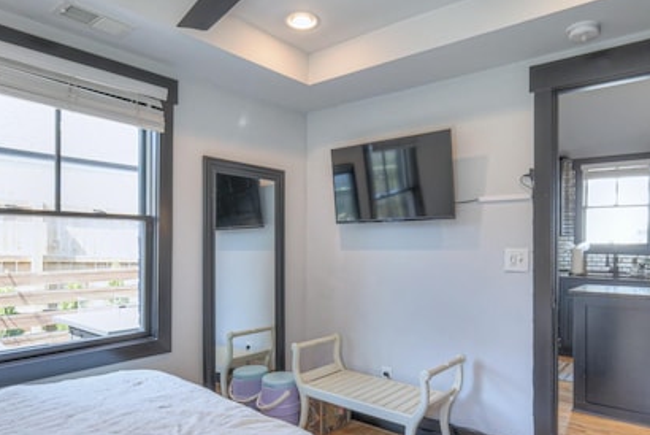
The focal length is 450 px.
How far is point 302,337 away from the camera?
3465 millimetres

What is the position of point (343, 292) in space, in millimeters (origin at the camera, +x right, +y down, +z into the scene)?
(142, 569, 3312)

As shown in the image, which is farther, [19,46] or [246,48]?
[246,48]

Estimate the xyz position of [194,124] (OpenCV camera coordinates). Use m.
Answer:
(-0.80, -0.56, 2.87)

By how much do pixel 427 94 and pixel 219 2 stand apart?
153 centimetres

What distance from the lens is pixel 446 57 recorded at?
8.22 ft

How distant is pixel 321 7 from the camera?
238 cm

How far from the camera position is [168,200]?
2.69m

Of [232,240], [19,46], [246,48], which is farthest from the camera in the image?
[232,240]

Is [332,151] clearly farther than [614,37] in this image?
Yes

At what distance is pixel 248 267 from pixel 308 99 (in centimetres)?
125

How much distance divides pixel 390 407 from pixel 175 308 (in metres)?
1.39

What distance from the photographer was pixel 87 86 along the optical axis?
239 cm

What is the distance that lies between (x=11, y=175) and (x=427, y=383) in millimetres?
2274

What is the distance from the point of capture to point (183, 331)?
2.73 m

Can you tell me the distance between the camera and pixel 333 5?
2.37 metres

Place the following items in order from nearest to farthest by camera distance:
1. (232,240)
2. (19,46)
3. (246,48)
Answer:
(19,46) < (246,48) < (232,240)

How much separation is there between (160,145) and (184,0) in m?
0.79

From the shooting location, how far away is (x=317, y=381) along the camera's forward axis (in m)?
2.89

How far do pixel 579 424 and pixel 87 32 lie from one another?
3884 mm

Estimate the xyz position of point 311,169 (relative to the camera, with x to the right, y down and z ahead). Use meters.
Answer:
(-0.10, -0.37, 3.55)

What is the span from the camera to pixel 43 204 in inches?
89.7

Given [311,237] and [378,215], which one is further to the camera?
[311,237]
